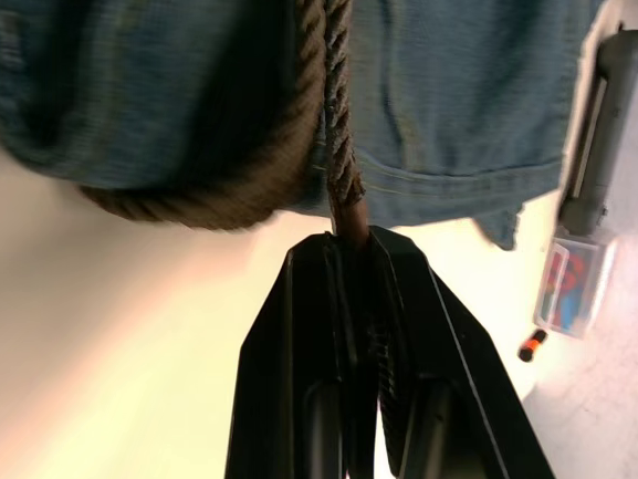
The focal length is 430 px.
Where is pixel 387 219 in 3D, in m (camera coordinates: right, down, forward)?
(0.030, -0.009, 0.189)

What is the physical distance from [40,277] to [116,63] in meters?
0.05

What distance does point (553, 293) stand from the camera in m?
0.52

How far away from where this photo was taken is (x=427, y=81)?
0.18m

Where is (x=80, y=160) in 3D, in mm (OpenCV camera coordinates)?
(-48, -16, 85)

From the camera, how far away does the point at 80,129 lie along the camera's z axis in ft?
0.27

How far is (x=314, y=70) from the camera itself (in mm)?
88

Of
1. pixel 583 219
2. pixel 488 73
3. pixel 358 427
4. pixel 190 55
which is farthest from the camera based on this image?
pixel 583 219

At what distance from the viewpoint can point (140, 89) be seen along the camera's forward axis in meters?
0.09

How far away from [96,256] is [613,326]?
652 mm

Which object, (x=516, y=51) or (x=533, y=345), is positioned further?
(x=533, y=345)

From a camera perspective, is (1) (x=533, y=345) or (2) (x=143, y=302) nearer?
(2) (x=143, y=302)

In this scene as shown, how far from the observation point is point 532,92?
8.61 inches

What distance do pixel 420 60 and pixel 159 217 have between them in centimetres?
12.3

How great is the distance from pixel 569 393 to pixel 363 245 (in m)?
0.66

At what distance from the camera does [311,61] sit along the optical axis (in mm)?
87

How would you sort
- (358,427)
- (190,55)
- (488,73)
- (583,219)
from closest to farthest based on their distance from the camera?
1. (358,427)
2. (190,55)
3. (488,73)
4. (583,219)

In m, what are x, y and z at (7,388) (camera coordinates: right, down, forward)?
(-0.068, 0.033, 0.093)

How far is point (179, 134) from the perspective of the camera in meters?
0.10

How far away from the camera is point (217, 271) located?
4.89 inches

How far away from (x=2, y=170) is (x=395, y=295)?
7.7 cm
